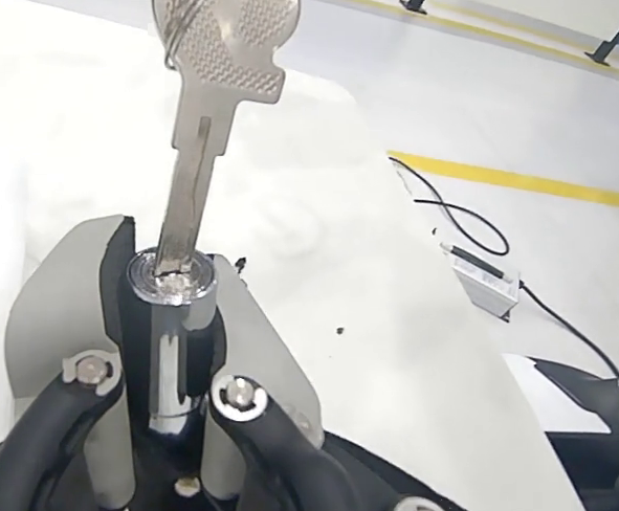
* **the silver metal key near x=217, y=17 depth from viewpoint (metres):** 0.088
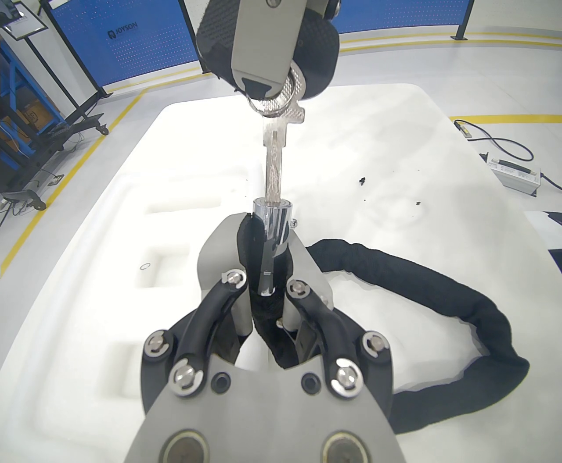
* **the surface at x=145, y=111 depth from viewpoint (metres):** 2.160
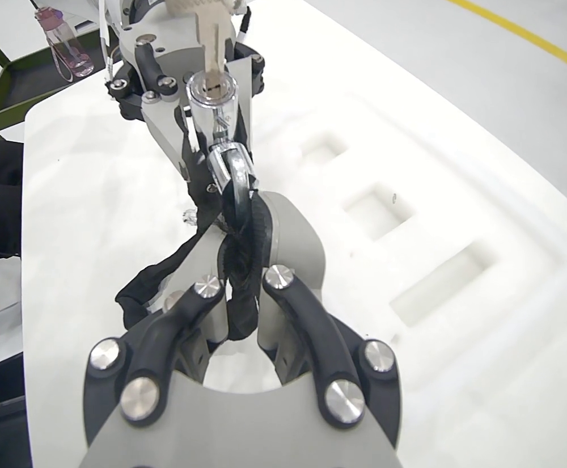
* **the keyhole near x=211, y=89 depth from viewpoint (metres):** 0.092
